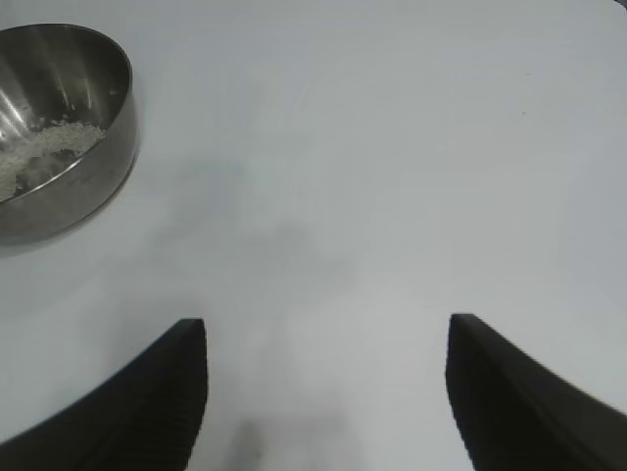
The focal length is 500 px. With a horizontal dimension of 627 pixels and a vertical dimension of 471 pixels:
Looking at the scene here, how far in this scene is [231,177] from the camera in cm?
43.2

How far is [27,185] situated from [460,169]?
370 millimetres

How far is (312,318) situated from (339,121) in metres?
0.206

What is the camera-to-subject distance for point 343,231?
0.393m

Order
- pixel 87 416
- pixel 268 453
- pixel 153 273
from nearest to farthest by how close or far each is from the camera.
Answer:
1. pixel 87 416
2. pixel 268 453
3. pixel 153 273

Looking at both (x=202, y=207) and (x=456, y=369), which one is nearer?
(x=456, y=369)

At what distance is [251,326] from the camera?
13.59 inches

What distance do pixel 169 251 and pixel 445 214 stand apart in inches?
8.55

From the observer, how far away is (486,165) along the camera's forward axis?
1.417ft

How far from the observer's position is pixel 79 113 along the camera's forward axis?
0.465 m

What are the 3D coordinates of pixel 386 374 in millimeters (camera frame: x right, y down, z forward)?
(44, 96, 322)

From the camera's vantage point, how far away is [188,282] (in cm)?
36.8

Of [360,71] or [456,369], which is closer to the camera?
[456,369]

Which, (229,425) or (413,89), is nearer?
(229,425)

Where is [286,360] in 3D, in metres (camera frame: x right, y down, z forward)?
(-0.020, 0.089, 0.329)

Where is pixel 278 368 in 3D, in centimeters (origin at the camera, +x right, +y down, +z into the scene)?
(-2.5, 9.3, 32.6)

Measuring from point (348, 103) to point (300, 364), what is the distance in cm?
26.7

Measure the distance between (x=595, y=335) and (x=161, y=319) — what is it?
29.2 cm

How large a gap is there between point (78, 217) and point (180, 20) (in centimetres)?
31.2

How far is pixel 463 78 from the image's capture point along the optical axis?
19.97 inches

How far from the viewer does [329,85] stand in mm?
505

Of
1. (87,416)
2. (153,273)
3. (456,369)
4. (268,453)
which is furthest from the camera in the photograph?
(153,273)

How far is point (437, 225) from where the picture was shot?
15.51 inches
